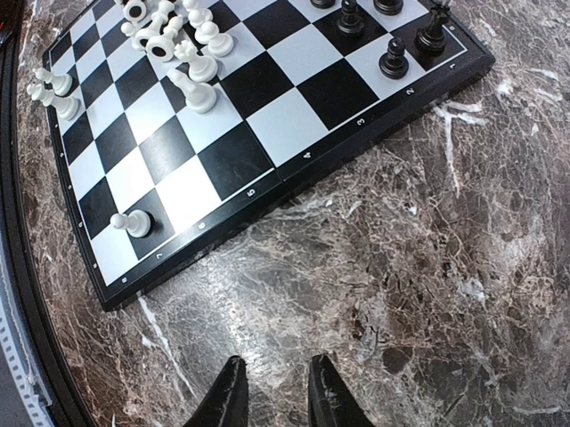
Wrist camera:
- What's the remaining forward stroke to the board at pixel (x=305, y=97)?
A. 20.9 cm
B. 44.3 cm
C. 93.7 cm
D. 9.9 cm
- D.
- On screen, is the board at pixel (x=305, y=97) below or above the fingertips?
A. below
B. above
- B.
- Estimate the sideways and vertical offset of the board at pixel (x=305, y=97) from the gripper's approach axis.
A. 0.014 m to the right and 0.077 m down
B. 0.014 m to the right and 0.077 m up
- B.
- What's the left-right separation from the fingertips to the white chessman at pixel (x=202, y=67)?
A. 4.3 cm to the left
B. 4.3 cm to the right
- A.
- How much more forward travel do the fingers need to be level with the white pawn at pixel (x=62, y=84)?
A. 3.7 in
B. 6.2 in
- B.
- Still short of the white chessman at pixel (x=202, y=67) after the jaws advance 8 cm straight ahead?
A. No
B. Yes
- B.
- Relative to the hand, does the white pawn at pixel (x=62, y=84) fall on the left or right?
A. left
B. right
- A.
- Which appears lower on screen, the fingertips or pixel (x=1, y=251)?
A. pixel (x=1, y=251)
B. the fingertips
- B.
